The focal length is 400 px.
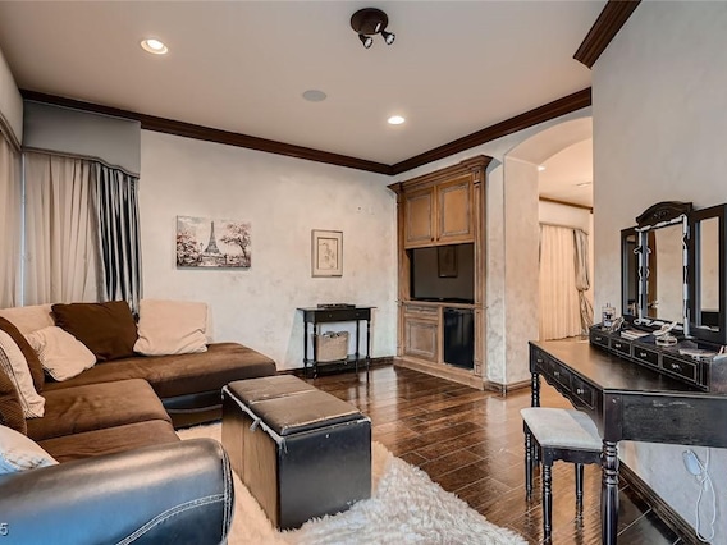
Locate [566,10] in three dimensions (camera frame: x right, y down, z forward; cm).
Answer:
(117, -151, 235)

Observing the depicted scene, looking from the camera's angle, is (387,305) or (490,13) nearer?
(490,13)

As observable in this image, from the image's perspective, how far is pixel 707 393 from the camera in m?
1.38

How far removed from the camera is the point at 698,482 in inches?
67.9

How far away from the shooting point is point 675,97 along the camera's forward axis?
6.26ft

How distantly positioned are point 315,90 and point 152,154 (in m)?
1.80

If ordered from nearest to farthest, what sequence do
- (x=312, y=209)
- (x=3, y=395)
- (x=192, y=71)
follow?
(x=3, y=395)
(x=192, y=71)
(x=312, y=209)

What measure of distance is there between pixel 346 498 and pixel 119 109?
373 centimetres

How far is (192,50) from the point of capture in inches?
104

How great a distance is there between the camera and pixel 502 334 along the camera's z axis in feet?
13.7

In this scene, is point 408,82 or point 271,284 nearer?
point 408,82

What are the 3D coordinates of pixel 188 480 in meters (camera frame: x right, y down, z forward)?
(-0.46, 0.54, 1.02)

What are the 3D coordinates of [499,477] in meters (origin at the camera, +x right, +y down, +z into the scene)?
(0.77, 1.17, 2.31)

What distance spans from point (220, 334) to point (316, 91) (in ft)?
8.55

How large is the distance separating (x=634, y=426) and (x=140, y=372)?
2832mm

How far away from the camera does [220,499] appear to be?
104 cm

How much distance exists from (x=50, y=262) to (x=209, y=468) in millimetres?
3192

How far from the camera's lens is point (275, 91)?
10.7ft

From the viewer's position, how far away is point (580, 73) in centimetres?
308

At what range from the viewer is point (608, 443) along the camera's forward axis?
1.43 m

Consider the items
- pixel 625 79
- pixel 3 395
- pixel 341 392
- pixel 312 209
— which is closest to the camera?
pixel 3 395

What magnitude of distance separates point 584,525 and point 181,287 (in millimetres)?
3694

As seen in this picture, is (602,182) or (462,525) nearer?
(462,525)
